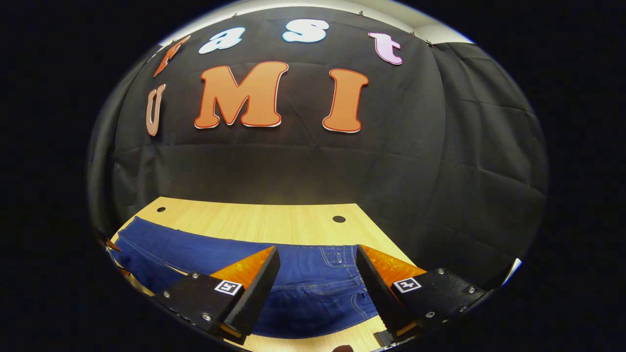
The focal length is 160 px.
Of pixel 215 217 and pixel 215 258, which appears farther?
pixel 215 217

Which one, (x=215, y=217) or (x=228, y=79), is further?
(x=215, y=217)

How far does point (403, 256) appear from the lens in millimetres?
363

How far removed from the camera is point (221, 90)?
377mm

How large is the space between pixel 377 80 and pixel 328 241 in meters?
0.68

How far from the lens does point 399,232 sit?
24.73 inches

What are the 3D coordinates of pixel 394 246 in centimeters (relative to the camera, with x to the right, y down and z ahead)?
(26.1, 24.5, 41.3)

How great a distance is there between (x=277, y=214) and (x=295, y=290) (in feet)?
1.20

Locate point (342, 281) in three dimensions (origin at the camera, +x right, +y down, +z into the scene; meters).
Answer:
(0.062, 0.255, 0.274)

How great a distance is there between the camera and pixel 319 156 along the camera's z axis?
554mm

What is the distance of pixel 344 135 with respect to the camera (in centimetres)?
53.5

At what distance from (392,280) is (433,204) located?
63.5cm

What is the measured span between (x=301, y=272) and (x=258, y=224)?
0.27 metres

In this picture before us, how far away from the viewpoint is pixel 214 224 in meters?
0.45

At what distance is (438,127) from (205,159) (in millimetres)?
920

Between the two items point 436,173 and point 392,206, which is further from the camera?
point 392,206

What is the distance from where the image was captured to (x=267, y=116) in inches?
17.86

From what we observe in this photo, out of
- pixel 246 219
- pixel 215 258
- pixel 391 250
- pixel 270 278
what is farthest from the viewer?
pixel 246 219

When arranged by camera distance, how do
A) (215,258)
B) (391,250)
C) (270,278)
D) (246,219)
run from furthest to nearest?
(246,219) → (391,250) → (215,258) → (270,278)

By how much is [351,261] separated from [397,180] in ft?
1.47

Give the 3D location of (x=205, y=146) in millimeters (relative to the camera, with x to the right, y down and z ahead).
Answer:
(-395, -136, 457)

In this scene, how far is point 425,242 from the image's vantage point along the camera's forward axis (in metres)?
0.54

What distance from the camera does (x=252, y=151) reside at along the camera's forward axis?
50.2 centimetres
